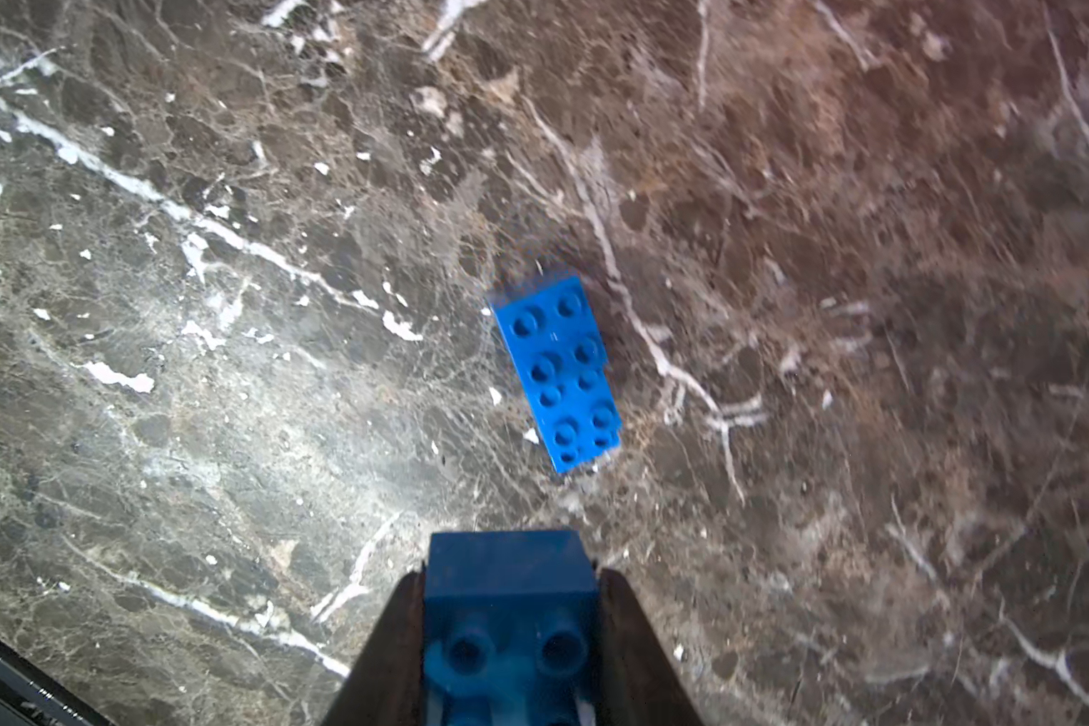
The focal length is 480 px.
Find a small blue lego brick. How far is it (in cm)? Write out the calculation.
Location: (551, 335)
Edge pixels: (524, 390), (607, 359)
Size in the image = √((607 − 524)² + (390 − 359)²) = 89 px
True size ≈ 3.1 cm
Distance = focal length × true size / size in the image = 480 × 3.1 / 89 = 16.7 cm
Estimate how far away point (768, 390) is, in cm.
26.1
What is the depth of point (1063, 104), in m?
0.254
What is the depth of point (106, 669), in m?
0.247
